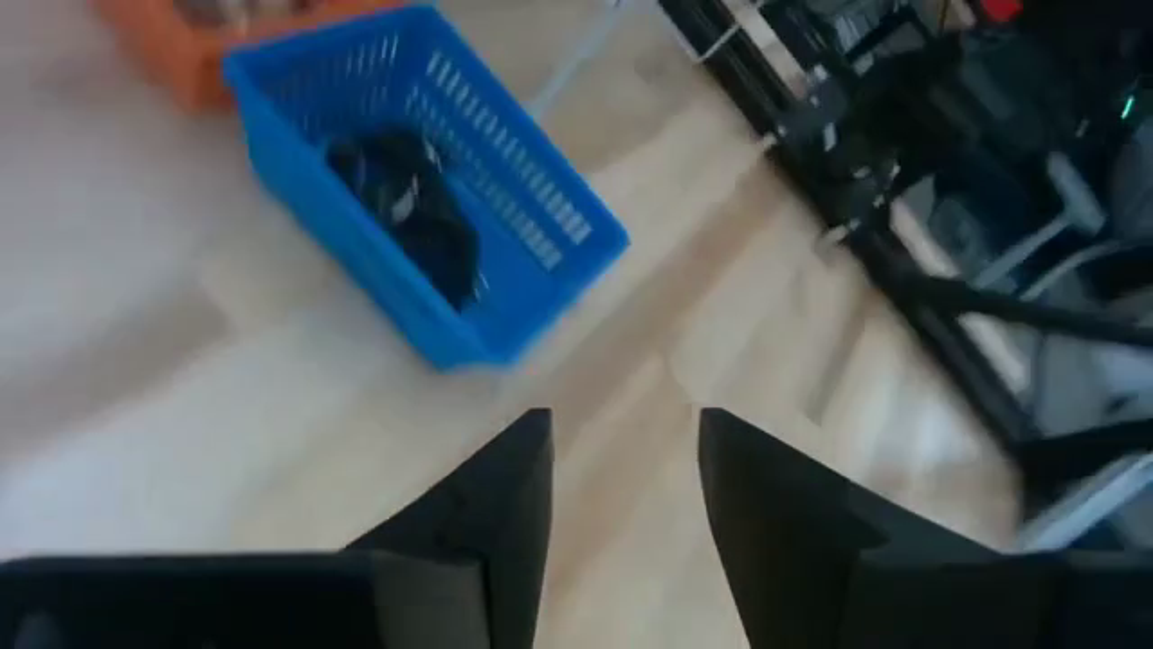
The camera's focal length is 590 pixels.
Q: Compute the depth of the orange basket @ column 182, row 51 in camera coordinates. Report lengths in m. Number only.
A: 0.215
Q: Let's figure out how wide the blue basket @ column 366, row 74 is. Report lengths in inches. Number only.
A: 6.0
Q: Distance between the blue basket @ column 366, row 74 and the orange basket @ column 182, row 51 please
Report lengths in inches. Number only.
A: 3.1
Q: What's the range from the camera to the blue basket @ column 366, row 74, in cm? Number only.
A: 27.7
